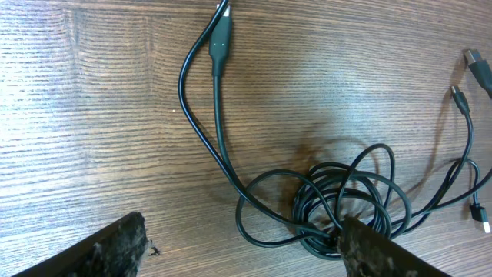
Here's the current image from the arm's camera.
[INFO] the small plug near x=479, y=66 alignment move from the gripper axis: right by 0.219 metres, then up by 0.031 metres
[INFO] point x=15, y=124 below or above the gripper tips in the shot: above
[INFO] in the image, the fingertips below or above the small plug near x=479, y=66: below
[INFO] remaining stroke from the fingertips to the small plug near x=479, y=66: 0.168 metres
